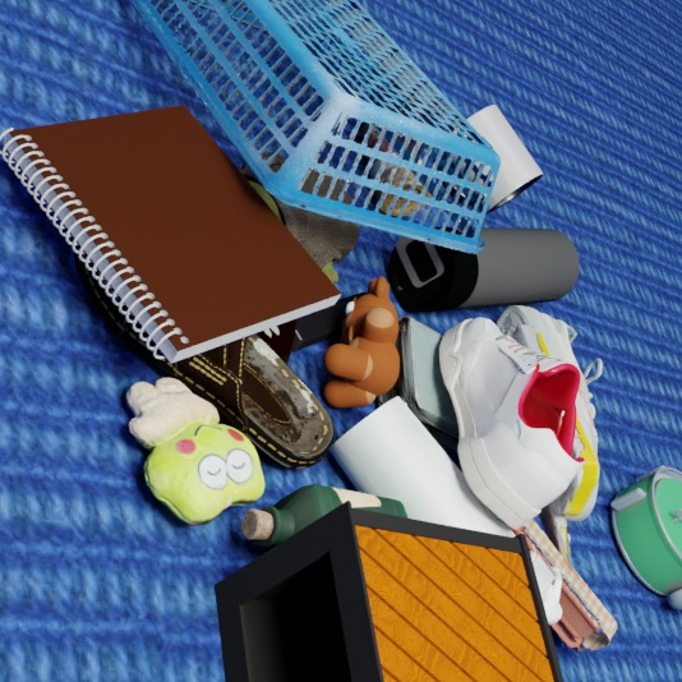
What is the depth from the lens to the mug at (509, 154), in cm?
133.8
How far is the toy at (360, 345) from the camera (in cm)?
100.1
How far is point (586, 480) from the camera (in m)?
1.037
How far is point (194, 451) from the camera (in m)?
0.796
